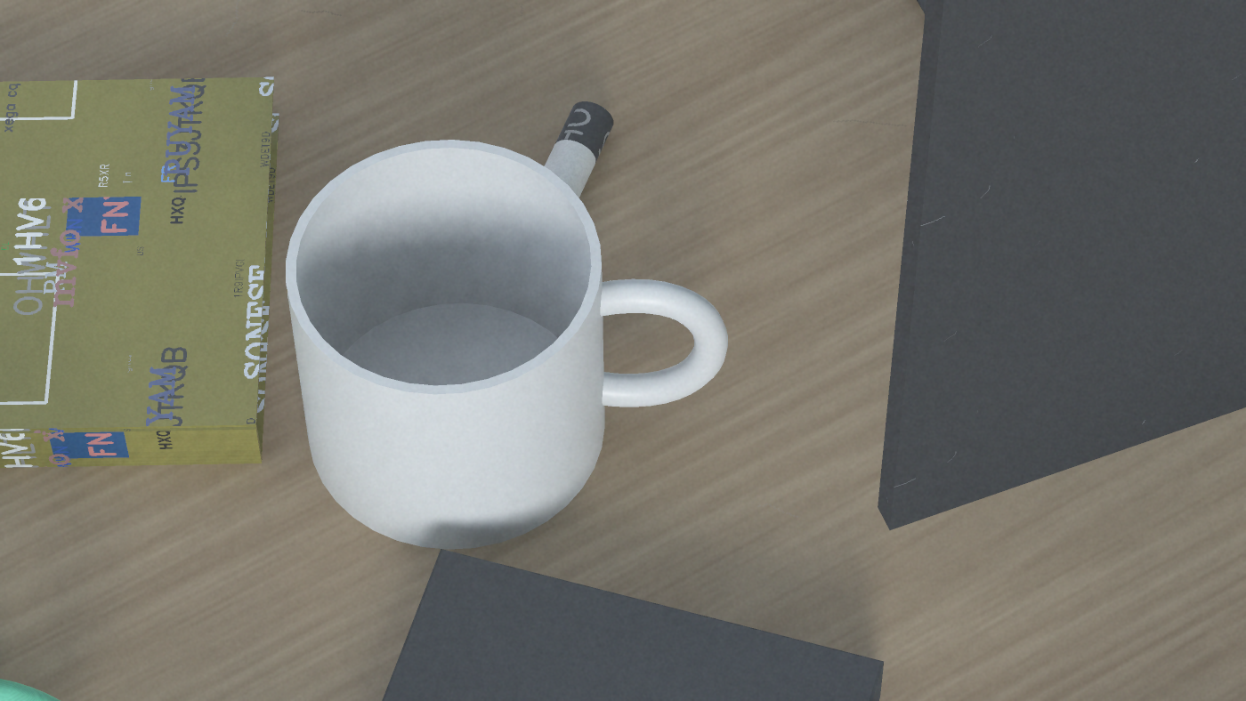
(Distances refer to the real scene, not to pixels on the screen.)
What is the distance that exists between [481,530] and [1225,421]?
0.752 feet

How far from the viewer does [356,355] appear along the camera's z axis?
109.4cm

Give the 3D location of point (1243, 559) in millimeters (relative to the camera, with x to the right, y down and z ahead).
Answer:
(184, 62, 1055)

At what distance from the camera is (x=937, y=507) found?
0.960 m

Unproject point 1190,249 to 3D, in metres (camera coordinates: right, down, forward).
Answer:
(0.144, -0.026, 0.904)

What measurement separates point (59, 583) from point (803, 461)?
225 millimetres

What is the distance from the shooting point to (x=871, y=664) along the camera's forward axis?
1.010 m

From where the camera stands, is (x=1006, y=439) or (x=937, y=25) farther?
(x=1006, y=439)

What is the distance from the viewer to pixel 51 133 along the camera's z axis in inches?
44.30

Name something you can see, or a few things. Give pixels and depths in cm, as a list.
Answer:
- mug (461, 310): 110.4 cm

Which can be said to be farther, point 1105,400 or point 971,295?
point 1105,400

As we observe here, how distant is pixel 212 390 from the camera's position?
3.506 ft

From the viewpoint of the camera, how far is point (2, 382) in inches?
42.15

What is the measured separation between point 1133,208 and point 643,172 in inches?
11.33

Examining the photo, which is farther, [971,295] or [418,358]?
[418,358]

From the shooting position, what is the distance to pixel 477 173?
1050mm

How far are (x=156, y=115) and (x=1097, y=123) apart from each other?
388 millimetres

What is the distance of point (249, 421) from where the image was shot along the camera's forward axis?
106.2 cm
